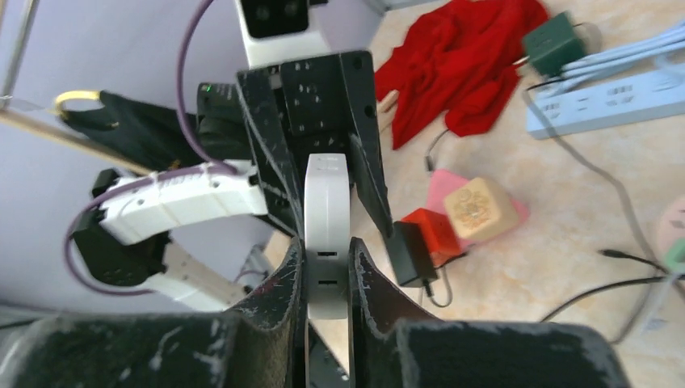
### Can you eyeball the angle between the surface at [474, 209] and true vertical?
76 deg

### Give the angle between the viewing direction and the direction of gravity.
55 deg

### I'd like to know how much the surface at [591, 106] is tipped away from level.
2 deg

